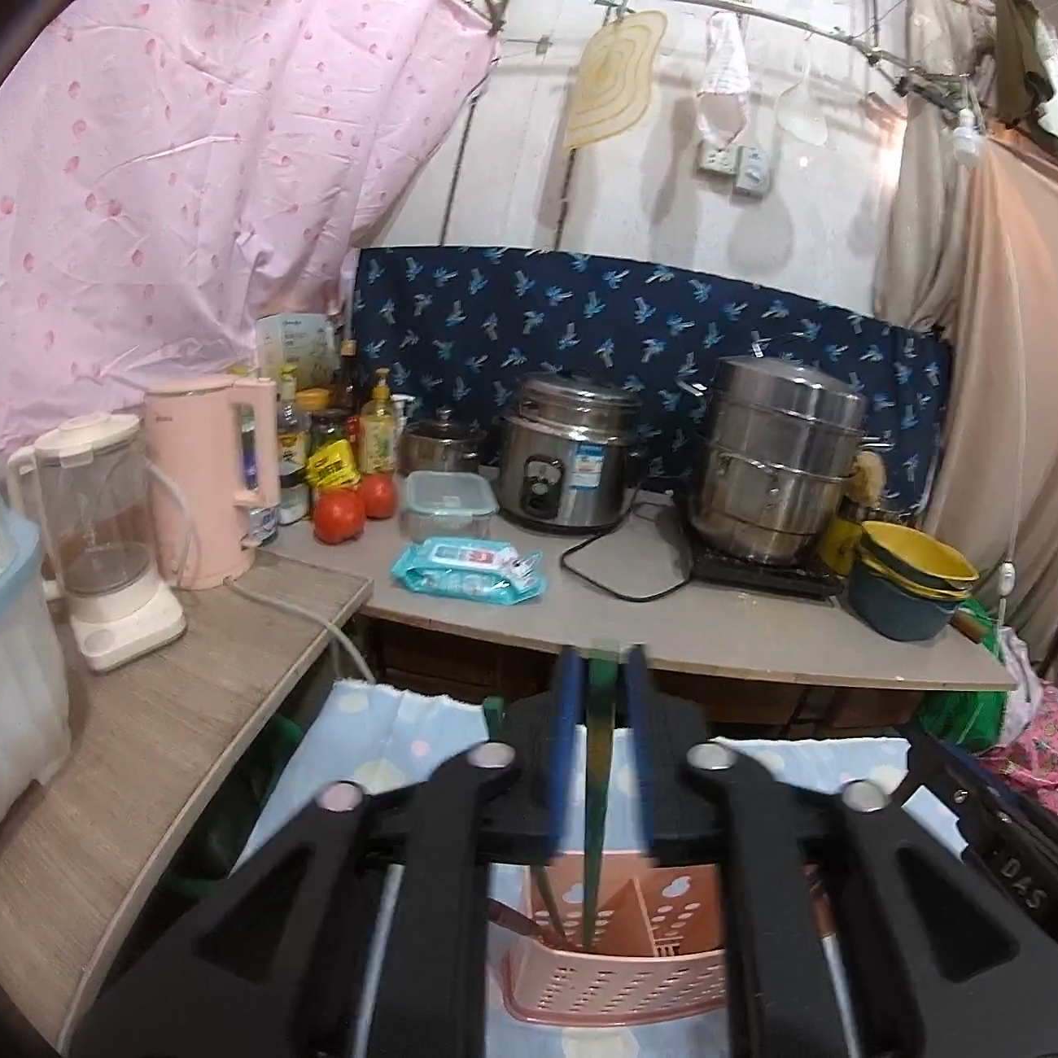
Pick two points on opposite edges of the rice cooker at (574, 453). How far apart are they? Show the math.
Real size ≈ 21.8 cm
Edge pixels: (503, 439), (626, 464)
Size in pixels = √((626 − 503)² + (464 − 439)²) = 126 px
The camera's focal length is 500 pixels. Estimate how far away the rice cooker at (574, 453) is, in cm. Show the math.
Depth = focal length × real size / size in pixels = 500 × 21.8 / 126 = 86.5 cm
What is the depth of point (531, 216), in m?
1.012
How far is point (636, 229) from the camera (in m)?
1.024
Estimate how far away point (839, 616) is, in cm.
77.8
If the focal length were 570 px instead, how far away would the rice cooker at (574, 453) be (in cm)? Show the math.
Depth = focal length × real size / size in pixels = 570 × 21.8 / 126 = 98.6 cm
